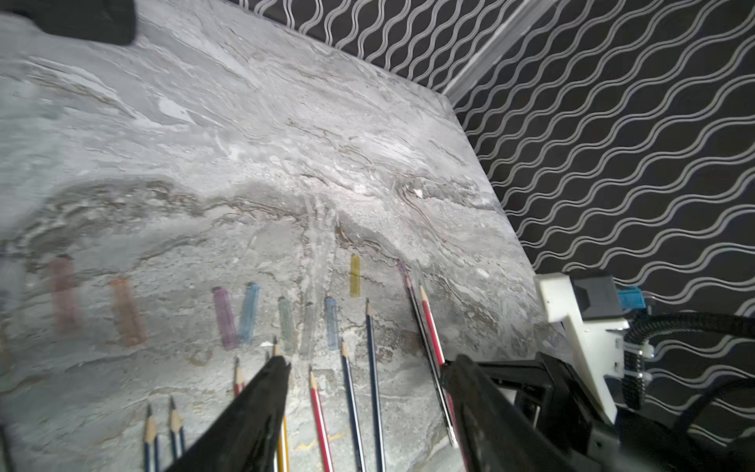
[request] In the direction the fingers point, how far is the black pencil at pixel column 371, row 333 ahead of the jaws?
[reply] About 14.4cm.
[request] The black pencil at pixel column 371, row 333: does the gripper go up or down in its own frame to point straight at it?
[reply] Down.
